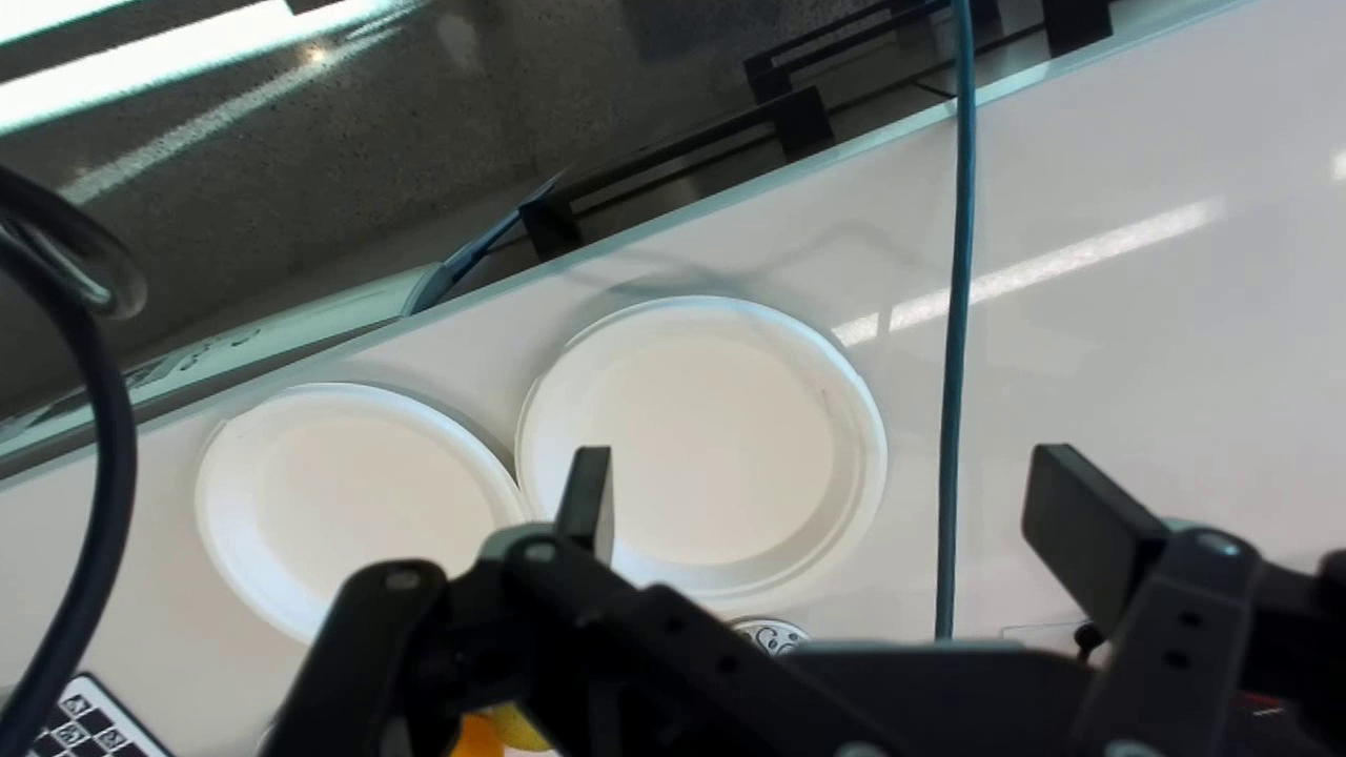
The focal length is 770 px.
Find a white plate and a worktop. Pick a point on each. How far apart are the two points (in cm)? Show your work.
White plate: pixel (704, 441), depth ≈ 47.9 cm
Worktop: pixel (1158, 368), depth ≈ 43.9 cm
Offset in the image plane ≈ 26.1 cm
Depth offset = 47.9 - 43.9 = 4.0 cm
Straight-line distance = √(offset in the image plane² + depth offset²) = √(26.1² + 4.0²) = 26.4 cm
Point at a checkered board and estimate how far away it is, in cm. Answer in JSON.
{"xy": [88, 725], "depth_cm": 61.4}
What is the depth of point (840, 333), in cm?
44.4
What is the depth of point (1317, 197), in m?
0.393
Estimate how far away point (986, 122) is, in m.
0.389
